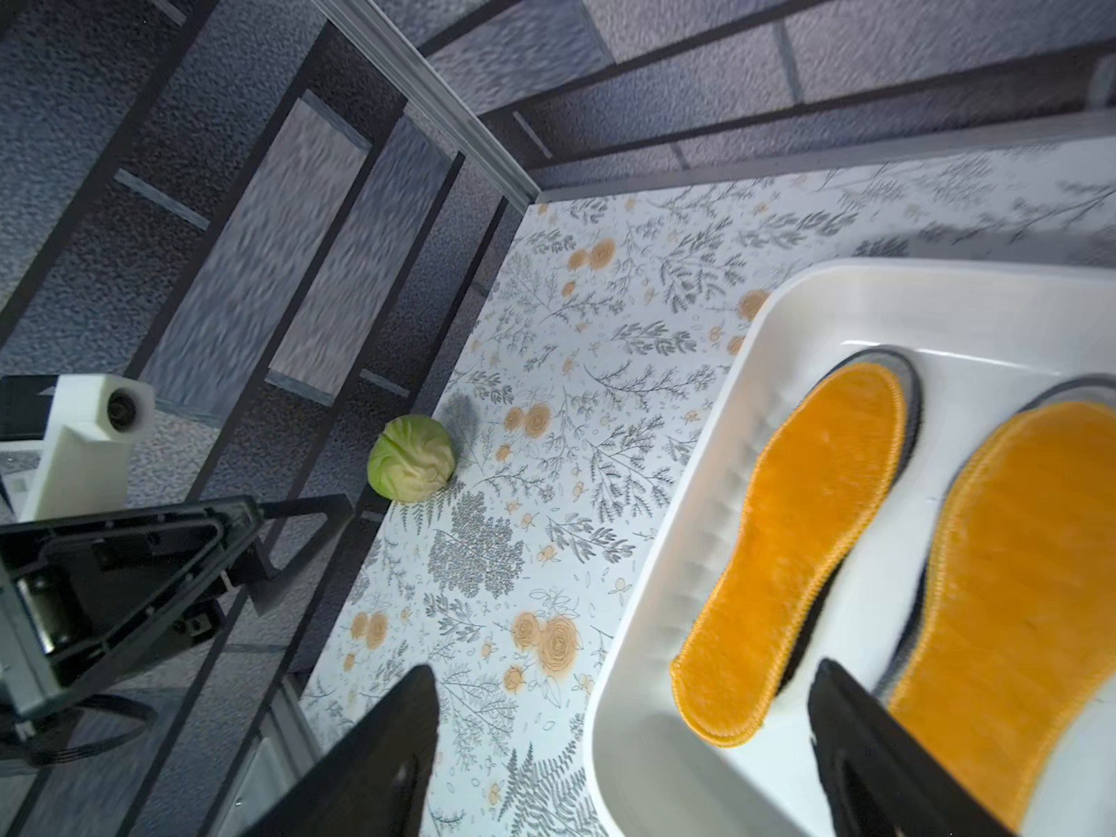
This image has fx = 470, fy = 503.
1. If a crop box centered on the orange insole @ (824, 472) were slid until it was centered on the green cabbage @ (411, 466), would it slide left or right?
left
2. Suppose the orange insole @ (824, 472) is centered in the frame; which way should the camera turn to center the green cabbage @ (411, 466) instead, right or left?
left
3. Which wording, farther from or closer to, turns 'the orange insole @ (824, 472) is ___ the lens than the green cabbage @ (411, 466)' into an incorrect statement?
farther from
4. Which would a lidar pulse from the camera bounce back from later: the orange insole @ (824, 472) or the green cabbage @ (411, 466)?
the green cabbage
